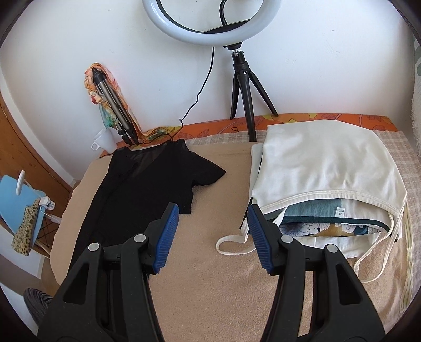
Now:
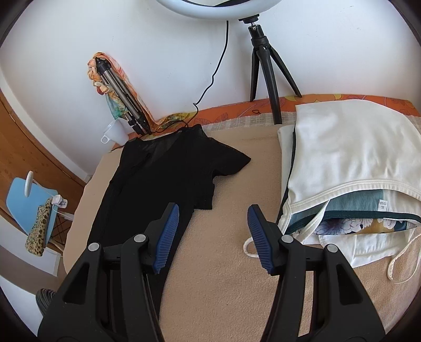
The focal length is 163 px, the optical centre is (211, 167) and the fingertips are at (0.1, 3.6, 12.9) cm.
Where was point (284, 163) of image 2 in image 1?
[253, 176]
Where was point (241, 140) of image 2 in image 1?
[218, 154]
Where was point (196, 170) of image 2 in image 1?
[178, 180]
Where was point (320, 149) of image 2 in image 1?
[282, 164]
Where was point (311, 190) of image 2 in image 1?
[271, 198]
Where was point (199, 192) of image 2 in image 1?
[179, 199]
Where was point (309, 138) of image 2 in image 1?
[273, 155]
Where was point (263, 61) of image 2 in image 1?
[242, 85]
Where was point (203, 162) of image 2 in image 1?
[185, 173]
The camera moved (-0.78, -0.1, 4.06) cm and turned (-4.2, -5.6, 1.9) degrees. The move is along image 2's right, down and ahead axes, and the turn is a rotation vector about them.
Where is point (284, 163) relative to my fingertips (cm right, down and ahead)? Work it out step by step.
In image 1: (253, 176)
Lens distortion: too large to triangulate
Depth by eye ≈ 19.7 cm
Right of the camera ≈ 9.5 cm
Down from the camera ≈ -0.5 cm
Offset = (right, down, depth) - fingertips = (9.5, -0.5, 19.7) - (0.1, 3.6, 12.9) = (9.4, -4.1, 6.8) cm
Between the fingers? no
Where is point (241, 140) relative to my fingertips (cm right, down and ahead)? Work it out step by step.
In image 1: (218, 154)
Lens distortion: small
Without the rotation = (218, 154) rotated by (4.2, 5.6, -1.9) degrees = (234, 141)
Shift in x = 234 - 241 = -7 px, too small to triangulate
Depth by eye ≈ 29.5 cm
Right of the camera = (x - centre x) × depth / focal length = (241 - 211) × 29.5 / 163 = 5.4 cm
Down from the camera = (y - centre y) × depth / focal length = (140 - 167) × 29.5 / 163 = -4.9 cm
Offset = (right, down, depth) - fingertips = (5.4, -4.9, 29.5) - (0.1, 3.6, 12.9) = (5.3, -8.5, 16.6) cm
Between the fingers? no
